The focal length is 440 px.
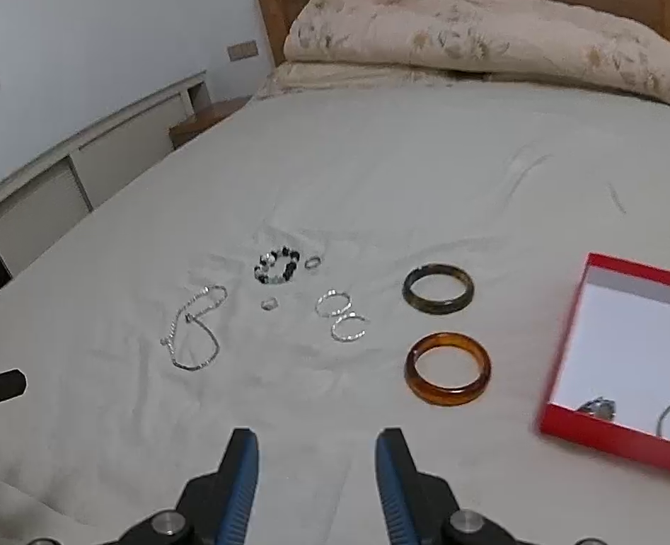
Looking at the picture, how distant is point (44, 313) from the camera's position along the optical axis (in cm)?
57.9

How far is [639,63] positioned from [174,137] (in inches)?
76.29

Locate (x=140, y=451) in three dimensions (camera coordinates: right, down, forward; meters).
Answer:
(-0.172, 0.155, 0.333)

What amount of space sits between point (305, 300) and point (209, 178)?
0.544 meters

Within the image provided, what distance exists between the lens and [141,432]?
35.2 centimetres

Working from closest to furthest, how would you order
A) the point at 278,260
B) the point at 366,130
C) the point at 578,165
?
1. the point at 278,260
2. the point at 578,165
3. the point at 366,130

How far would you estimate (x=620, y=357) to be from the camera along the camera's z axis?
0.325 m

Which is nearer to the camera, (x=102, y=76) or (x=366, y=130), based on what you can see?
(x=366, y=130)

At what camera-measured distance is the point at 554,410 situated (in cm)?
27.2

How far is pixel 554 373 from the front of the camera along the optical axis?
13.02 inches

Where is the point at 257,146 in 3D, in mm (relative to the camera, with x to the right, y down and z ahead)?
(-185, -313, 1028)

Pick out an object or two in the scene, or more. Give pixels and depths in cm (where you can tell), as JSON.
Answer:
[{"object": "folded quilt", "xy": [501, 41], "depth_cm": 114.3}, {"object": "black bead bracelet", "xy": [278, 266]}, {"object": "amber bangle", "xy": [448, 378]}, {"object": "dark bangle", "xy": [437, 287]}, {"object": "silver chain necklace", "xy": [194, 333]}]

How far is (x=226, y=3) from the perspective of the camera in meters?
1.798

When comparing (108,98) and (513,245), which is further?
(108,98)

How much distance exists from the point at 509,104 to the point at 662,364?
0.903 m

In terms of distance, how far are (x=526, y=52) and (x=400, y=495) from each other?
138.8cm

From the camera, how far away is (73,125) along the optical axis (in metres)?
1.400

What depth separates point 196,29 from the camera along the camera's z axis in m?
1.930
